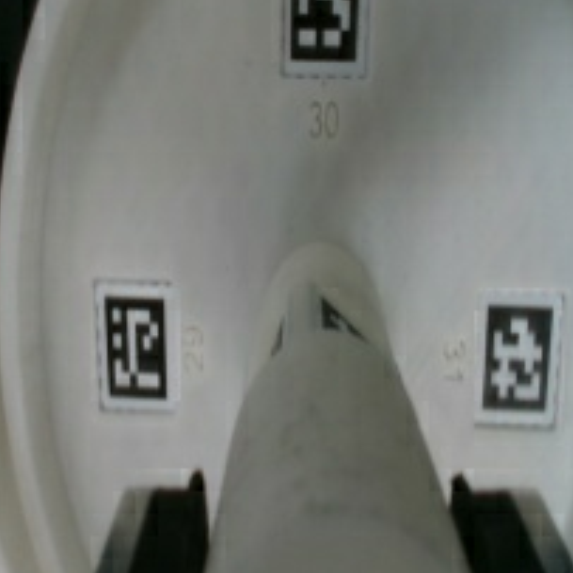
Find the depth of pixel (86, 376). Give it in cm. A rough figure will do.
approximately 16 centimetres
What depth does the camera see pixel (263, 269) at (cm)? A rough figure will do.
approximately 15 centimetres
For the log: distance between pixel (549, 91) and pixel (207, 416) (cm)? A rough figure will do.
approximately 12 centimetres
What's the z-distance of pixel (207, 416) from the camera (cm)? A rough figure will do.
approximately 15 centimetres
What's the distance from my viewpoint to pixel (374, 165) (cm)? A rough figure will do.
approximately 14 centimetres
